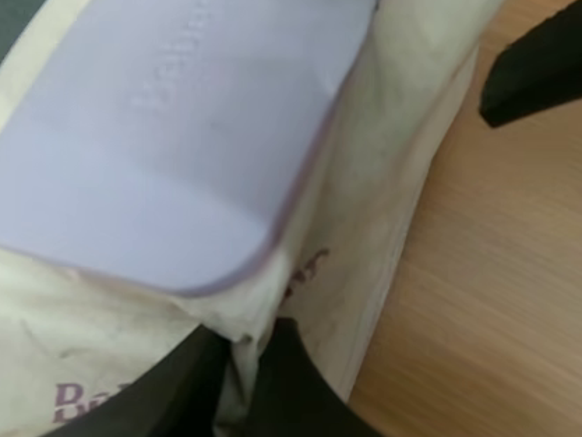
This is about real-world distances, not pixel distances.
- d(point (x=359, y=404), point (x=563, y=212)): 93 mm
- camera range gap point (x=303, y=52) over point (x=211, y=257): 22 mm
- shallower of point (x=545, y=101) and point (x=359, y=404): point (x=545, y=101)
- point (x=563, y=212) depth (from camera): 175 mm
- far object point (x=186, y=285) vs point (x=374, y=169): point (x=374, y=169)
